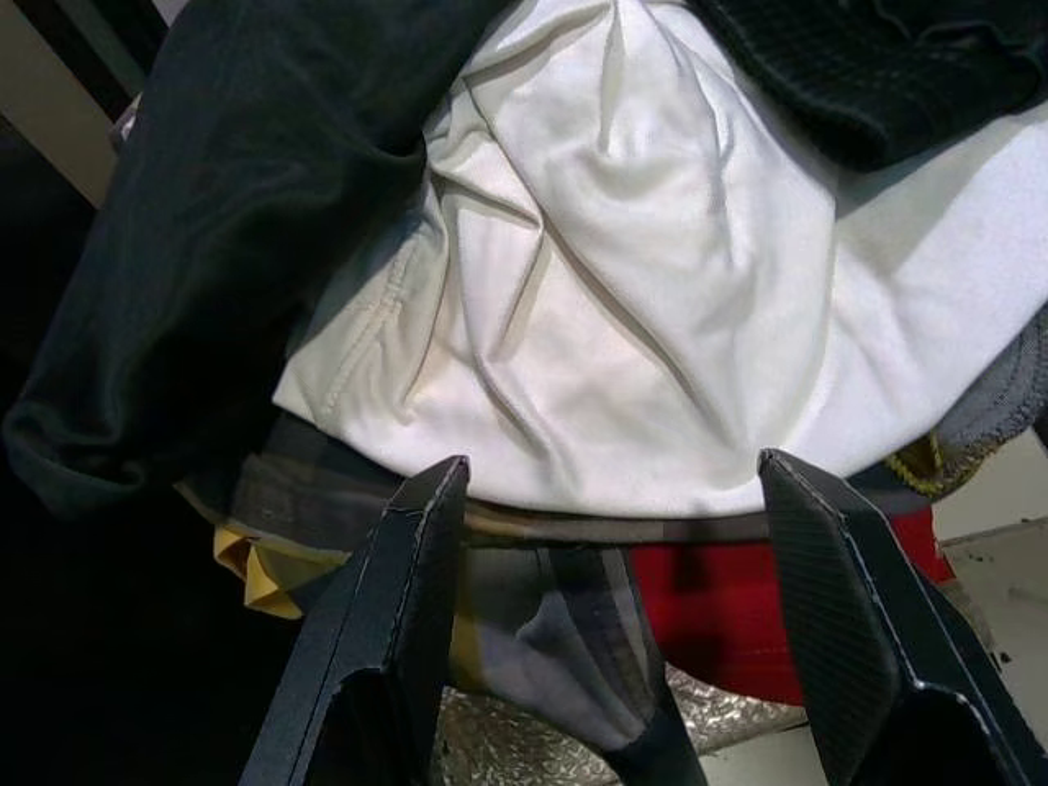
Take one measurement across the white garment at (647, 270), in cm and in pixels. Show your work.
Real size: about 14.0 cm
Endpoints: (417, 206), (985, 366)
Size in the image = sqrt((985 - 417)^2 + (366 - 206)^2) = 590 px
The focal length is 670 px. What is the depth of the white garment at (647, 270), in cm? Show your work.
Depth = focal length * real size / size in the image = 670 * 14.0 / 590 = 15.9 cm
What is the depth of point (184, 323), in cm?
16.5
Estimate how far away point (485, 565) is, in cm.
17.5
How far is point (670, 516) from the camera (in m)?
0.15
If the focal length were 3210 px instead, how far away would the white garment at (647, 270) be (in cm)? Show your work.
Depth = focal length * real size / size in the image = 3210 * 14.0 / 590 = 76.2 cm
